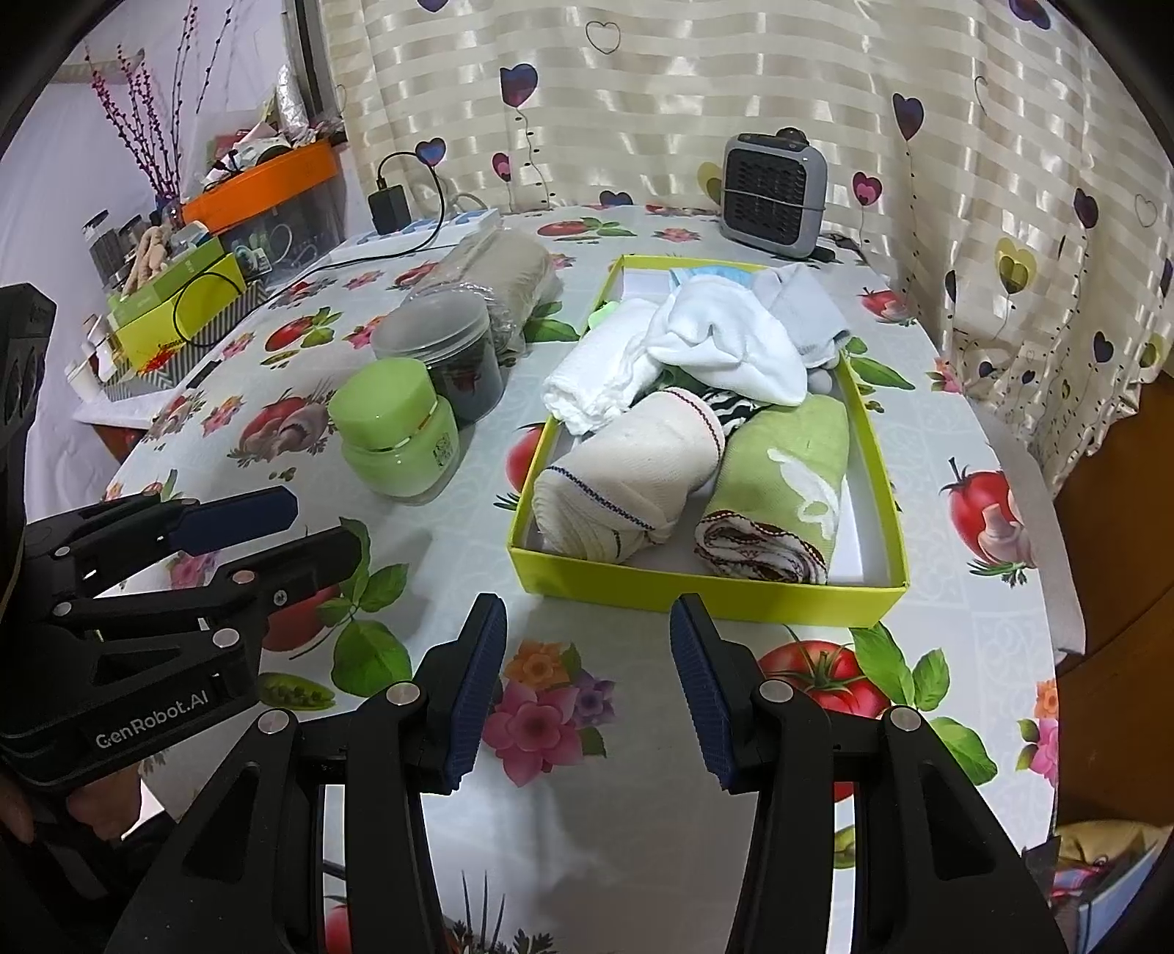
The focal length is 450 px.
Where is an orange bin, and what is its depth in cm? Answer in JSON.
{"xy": [265, 183], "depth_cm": 41.5}
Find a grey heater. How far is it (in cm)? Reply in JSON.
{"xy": [773, 195], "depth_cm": 35.9}
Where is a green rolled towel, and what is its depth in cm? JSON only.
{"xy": [785, 483], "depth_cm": 16.0}
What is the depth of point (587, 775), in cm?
13.4
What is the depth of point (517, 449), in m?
0.239
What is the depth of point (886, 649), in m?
0.148
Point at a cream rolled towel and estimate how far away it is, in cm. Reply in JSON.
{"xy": [624, 478], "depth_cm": 15.8}
